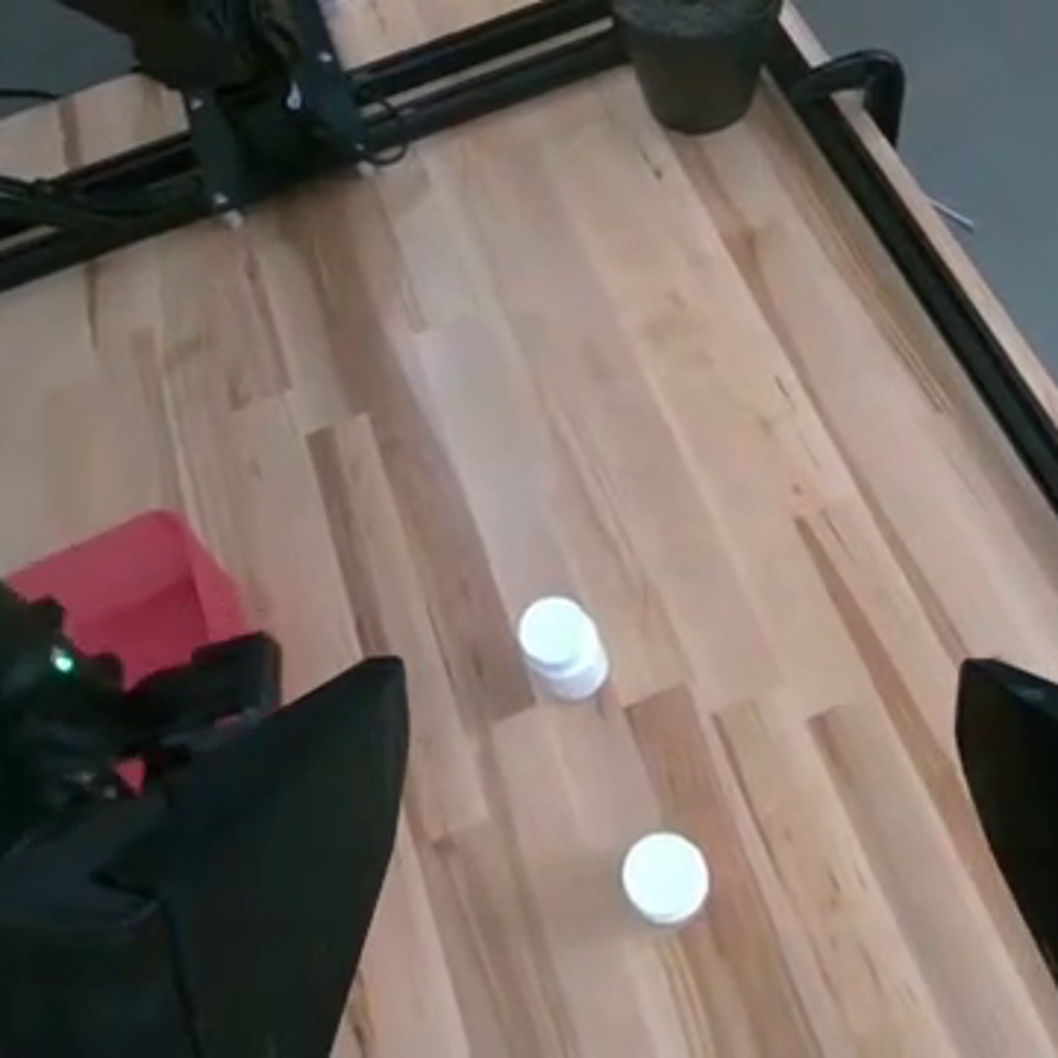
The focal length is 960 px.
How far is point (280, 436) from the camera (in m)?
0.635
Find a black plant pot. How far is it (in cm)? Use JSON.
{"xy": [697, 104], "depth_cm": 66.9}
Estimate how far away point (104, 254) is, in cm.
72.0
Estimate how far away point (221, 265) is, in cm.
70.1
